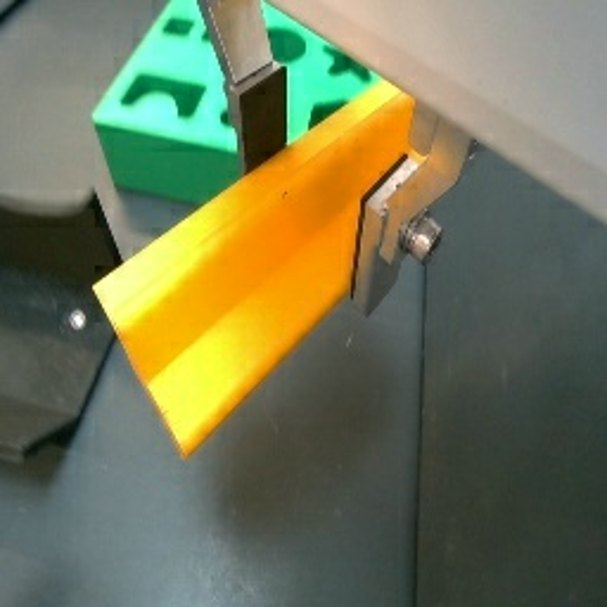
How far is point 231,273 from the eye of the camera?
13.7cm

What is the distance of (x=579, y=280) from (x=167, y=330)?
203 millimetres

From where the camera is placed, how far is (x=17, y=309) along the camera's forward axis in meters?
0.251

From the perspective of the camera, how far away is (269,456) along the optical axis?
0.222 m

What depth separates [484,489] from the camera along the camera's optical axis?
0.183 m

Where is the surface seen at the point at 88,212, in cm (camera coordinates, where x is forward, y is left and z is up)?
(21.3, 12.1, 4.0)

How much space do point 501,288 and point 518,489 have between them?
92 millimetres

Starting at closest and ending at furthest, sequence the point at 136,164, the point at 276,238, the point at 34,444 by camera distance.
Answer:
the point at 276,238 < the point at 34,444 < the point at 136,164

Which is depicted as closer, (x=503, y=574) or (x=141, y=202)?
(x=503, y=574)

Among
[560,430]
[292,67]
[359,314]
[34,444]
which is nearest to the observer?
[560,430]

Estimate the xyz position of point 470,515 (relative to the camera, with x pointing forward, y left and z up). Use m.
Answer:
(0.182, -0.086, -0.079)

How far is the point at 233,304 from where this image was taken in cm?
14.2

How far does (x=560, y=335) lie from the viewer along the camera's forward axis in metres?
0.186

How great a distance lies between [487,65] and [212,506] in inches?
8.02

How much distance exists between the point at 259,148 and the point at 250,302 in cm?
5.2

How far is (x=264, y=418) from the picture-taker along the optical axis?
0.232 m

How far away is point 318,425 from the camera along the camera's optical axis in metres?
0.231

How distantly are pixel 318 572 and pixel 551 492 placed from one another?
115 millimetres

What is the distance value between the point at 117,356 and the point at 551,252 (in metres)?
0.273

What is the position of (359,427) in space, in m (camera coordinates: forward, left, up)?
(0.231, -0.039, -0.058)

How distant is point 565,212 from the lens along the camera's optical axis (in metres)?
0.214

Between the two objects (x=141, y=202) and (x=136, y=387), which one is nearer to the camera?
(x=136, y=387)

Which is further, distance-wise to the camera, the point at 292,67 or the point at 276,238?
the point at 292,67
